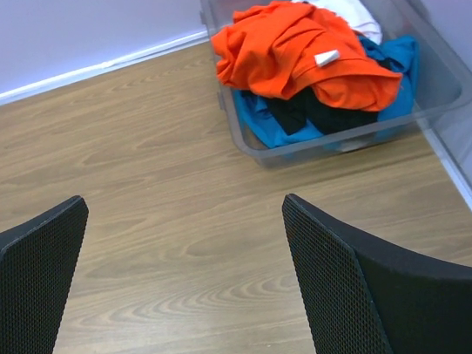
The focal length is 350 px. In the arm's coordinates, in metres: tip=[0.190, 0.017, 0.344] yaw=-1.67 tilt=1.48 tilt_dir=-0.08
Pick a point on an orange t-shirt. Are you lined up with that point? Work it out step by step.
Orange t-shirt: pixel (267, 51)
Going straight down, the gripper lands at: (263, 325)
Offset right in the image ≈ 0.058 m
Offset up in the image ≈ 0.296 m
Image right, in the arm's axes = (cos(yaw), sin(yaw)) = (cos(-1.67), sin(-1.67)) = (-0.099, -0.995)
Image up, in the arm's axes = (-sin(yaw), cos(yaw)) = (0.995, -0.099)
Move = offset right × image right + offset up × image up = 0.058 × (-0.099, -0.995) + 0.296 × (0.995, -0.099) = (0.289, -0.087) m
New position = tip + move = (0.190, 0.017) + (0.289, -0.087) = (0.479, -0.070) m
Distance to move = √(0.289² + (-0.087)²) = 0.302 m
Lined up (within 0.02 m)? 0.302 ≥ 0.02, so no
